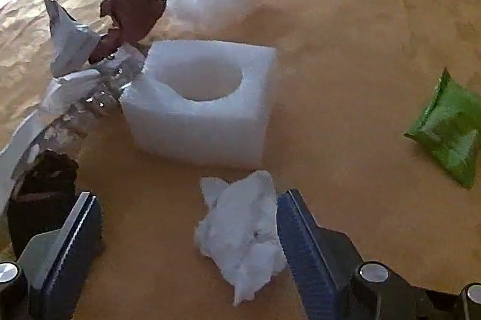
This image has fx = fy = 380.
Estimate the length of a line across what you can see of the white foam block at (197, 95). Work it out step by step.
Real size: about 7.1 cm
Endpoints: (190, 162), (203, 41)
Size in the image = sqrt((203 - 190)^2 + (162 - 41)^2) = 122 px
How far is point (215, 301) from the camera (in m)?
0.158
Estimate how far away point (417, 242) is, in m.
0.154
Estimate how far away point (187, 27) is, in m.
0.320
